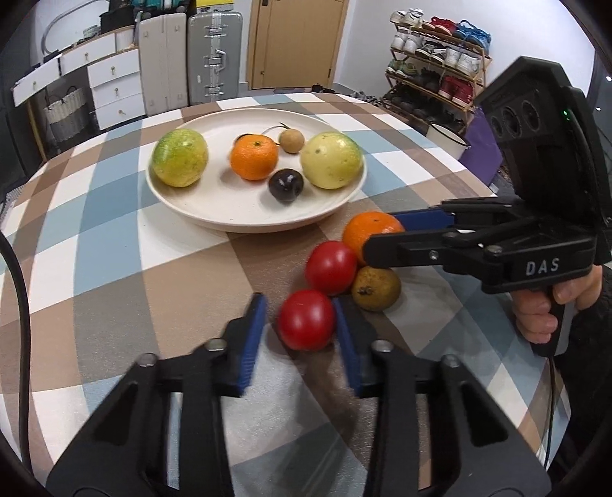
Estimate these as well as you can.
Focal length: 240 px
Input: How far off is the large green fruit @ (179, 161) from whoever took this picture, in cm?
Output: 15 centimetres
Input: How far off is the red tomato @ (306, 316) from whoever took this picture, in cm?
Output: 10 centimetres
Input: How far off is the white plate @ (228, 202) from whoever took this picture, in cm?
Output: 18 centimetres
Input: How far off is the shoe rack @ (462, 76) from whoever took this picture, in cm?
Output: 85 centimetres
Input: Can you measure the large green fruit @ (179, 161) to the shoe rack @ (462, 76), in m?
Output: 1.52 metres
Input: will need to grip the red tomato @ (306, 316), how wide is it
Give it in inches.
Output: 1 inch
